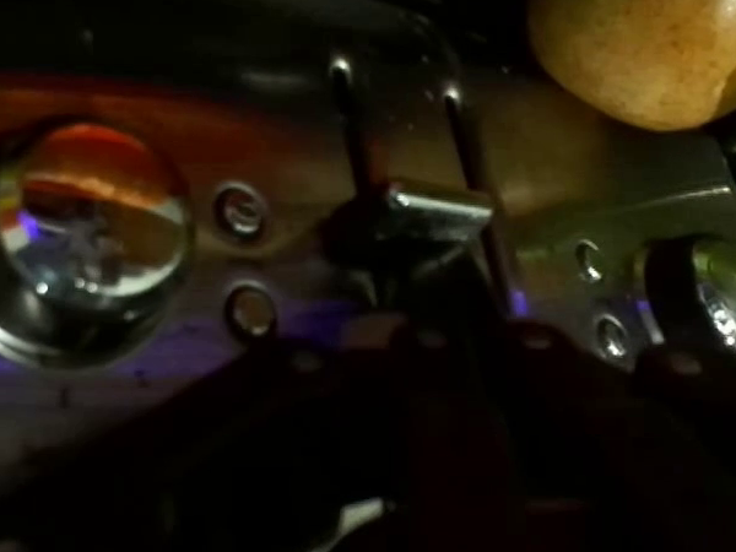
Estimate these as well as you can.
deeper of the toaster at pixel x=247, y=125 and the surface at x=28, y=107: the toaster at pixel x=247, y=125
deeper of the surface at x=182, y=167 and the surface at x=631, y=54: the surface at x=631, y=54
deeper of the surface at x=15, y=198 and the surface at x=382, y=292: the surface at x=382, y=292
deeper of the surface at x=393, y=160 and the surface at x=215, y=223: the surface at x=393, y=160
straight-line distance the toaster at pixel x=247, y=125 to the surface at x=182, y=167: 1.9 centimeters
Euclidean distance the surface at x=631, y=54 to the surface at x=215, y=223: 11.1 centimeters
